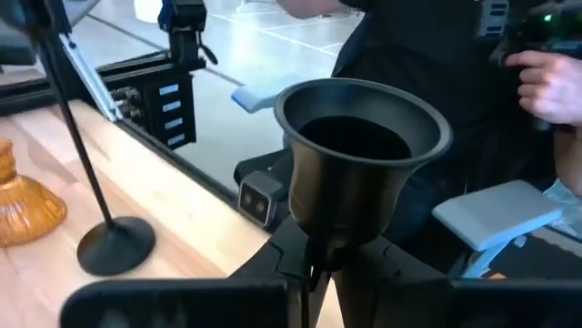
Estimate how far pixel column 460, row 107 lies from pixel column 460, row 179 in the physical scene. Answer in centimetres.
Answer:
14.9 centimetres.
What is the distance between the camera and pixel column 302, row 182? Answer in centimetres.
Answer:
6.9 centimetres.
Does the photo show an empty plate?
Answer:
No.
